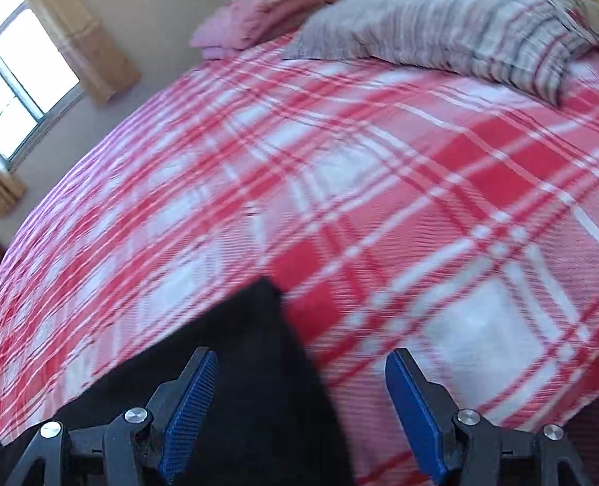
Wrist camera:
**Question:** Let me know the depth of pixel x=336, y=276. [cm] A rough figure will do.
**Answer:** 17

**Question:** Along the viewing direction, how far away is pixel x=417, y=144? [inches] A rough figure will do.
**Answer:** 8

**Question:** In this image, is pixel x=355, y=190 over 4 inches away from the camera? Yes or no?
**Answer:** yes

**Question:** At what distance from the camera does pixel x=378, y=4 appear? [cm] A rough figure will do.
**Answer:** 39

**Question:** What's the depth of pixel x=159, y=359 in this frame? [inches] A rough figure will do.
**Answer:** 7

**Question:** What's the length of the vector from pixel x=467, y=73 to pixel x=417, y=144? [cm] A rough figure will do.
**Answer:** 16

